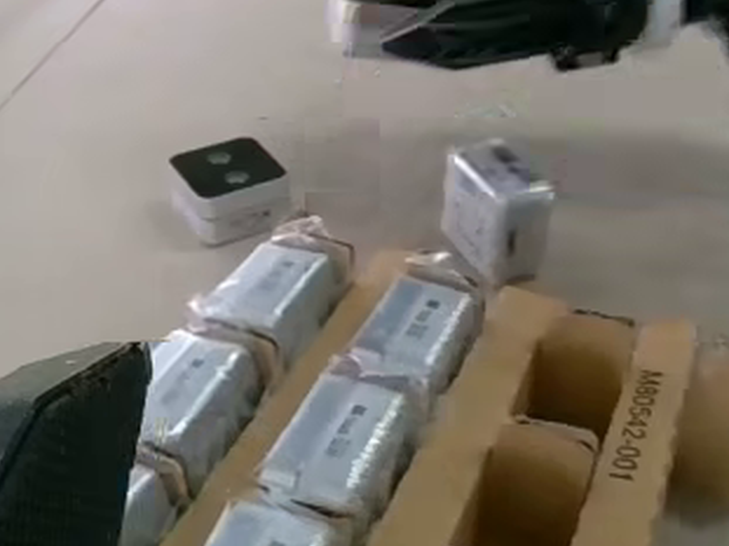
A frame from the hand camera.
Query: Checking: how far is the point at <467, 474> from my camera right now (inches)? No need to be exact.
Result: 9 inches
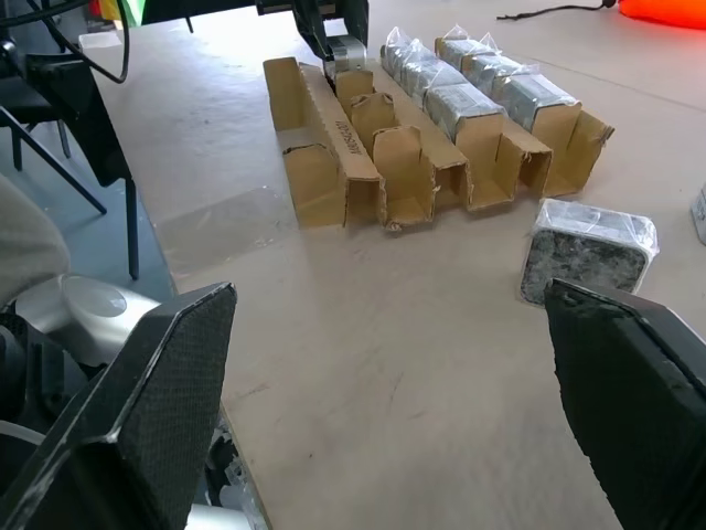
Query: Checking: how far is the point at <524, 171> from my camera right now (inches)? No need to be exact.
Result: 10 inches
